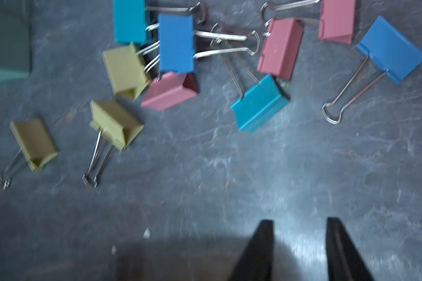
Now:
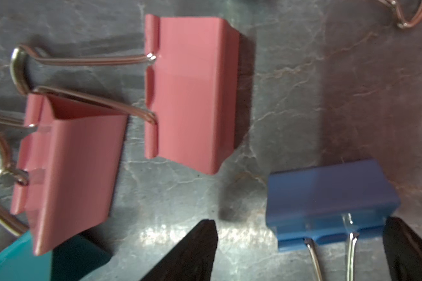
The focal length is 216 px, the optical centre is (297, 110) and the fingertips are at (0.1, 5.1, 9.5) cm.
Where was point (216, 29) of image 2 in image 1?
out of view
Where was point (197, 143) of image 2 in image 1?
[343, 27]
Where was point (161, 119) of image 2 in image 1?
[326, 21]
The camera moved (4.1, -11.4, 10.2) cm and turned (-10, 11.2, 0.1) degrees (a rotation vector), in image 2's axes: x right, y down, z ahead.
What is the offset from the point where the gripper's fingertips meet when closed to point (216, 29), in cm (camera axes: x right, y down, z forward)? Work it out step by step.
Match in image 1: out of view, so can't triangulate
Estimated depth: about 7.6 cm
Right of the camera: about -2.8 cm
Down from the camera: about -2.7 cm
From the fingertips = (right, down, depth) - fingertips = (-2.8, -2.7, 7.6) - (0.1, 5.1, 9.5) = (-2.9, -7.8, -1.9) cm
If I closed now, would that point be between the fingertips? no
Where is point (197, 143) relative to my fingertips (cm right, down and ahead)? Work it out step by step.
Match in image 1: (343, 27)
Lens distortion: small, but non-square pixels can throw off triangulation
Estimated depth: about 8.2 cm
Right of the camera = (x - centre x) * depth / focal length = (197 - 297) * 8.2 / 216 = -3.8 cm
Down from the camera = (y - centre y) * depth / focal length = (143 - 110) * 8.2 / 216 = 1.3 cm
From the fingertips = (right, down, depth) - fingertips = (-3.8, 1.3, 8.2) - (0.1, 5.1, 9.5) = (-3.9, -3.8, -1.3) cm
If I closed now, would that point be between the fingertips? no
